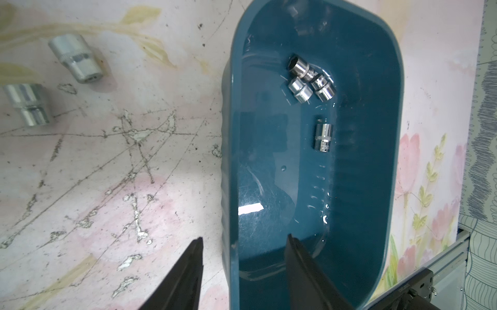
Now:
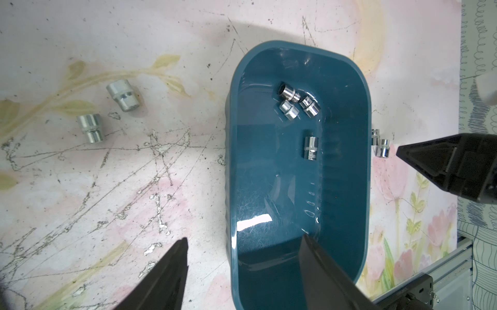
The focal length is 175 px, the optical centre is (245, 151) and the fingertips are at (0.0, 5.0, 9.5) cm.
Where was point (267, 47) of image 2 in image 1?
out of view
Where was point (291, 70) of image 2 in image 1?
[305, 38]
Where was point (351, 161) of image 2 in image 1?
[372, 154]
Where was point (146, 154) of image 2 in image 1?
[117, 142]
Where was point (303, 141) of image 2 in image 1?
[314, 129]
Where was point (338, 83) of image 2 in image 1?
[361, 57]
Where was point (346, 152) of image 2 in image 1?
[363, 142]
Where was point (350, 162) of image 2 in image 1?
[371, 155]
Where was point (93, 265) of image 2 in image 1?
[47, 287]
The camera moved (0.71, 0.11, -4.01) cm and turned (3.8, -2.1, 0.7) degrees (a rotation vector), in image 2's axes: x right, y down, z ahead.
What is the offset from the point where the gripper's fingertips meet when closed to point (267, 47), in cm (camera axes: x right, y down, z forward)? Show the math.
Same point in image 1: out of view, so can't triangulate
Depth ~ 14.6 cm
Right of the camera ~ 1.9 cm
Down from the camera ~ -8.1 cm
Offset = (right, down, depth) - fingertips = (1.9, -8.1, 14.6) - (0.0, 5.0, 9.5) = (1.9, -13.1, 5.1) cm
Would the fingertips close on that exact spot? no
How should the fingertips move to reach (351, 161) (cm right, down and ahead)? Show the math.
Same point in image 1: (372, 154)
Lens distortion: small
Without the rotation = (372, 154) rotated by (-3.8, 2.1, -0.7) degrees = (383, 164)
Disparity in x = 383 - 351 = 32 px
Pixels from centre = 383 - 245 = 138 px
Depth = (focal length * move right - pixels from centre * move ahead) / disparity = (175 * 0.71 - 138 * (-4.01)) / 32 = (124.25 - (-553.38)) / 32 = 677.63 / 32 = 21.2 cm
Right of the camera ~ 13.0 cm
Down from the camera ~ 1.2 cm
Offset = (right, down, depth) - fingertips = (13.0, 1.2, 21.2) - (0.0, 5.0, 9.5) = (13.0, -3.8, 11.7) cm
Would the fingertips close on that exact spot? no
